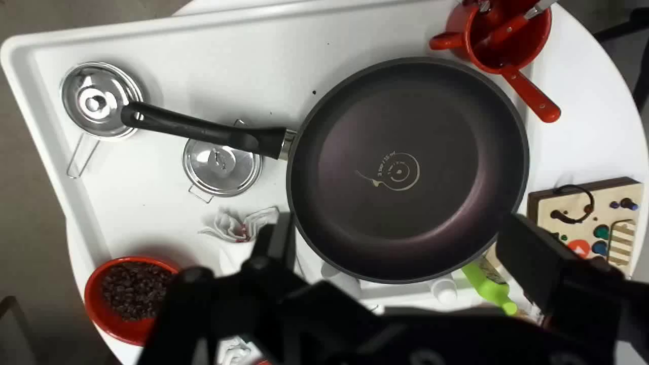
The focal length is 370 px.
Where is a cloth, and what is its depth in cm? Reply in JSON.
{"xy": [238, 228], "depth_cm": 56.5}
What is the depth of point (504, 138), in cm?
49.0
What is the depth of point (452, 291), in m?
0.546
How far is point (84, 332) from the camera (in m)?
1.570
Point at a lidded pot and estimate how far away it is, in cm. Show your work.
Pixel: (221, 165)
Opposite edges: (183, 161), (256, 180)
Apparent span = sqrt((256 - 183)^2 + (180 - 161)^2) = 75 px
Actual span: about 9.8 cm
Depth = focal length * actual span / apparent span = 370 * 9.8 / 75 = 48.3 cm
